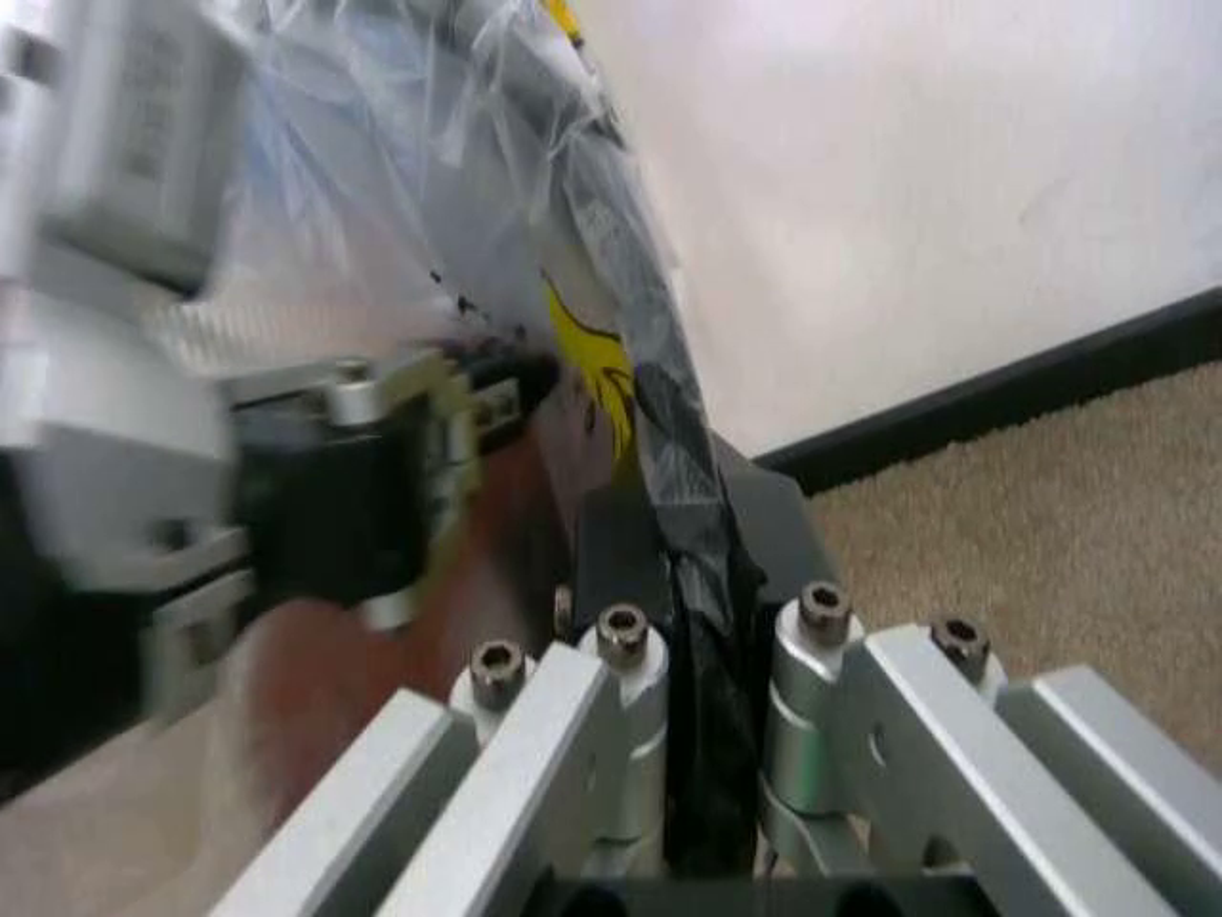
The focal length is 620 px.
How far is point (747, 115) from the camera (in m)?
0.37
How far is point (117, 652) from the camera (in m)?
0.10
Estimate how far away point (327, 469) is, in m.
0.13
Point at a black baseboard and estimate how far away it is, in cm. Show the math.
Location: (1173, 339)
Edges: (989, 373), (1008, 425)
Apparent span = sqrt((1008 - 989)^2 + (425 - 373)^2) = 55 px
Real span: about 4.4 cm
Distance = focal length * real span / apparent span = 620 * 4.4 / 55 = 49.6 cm
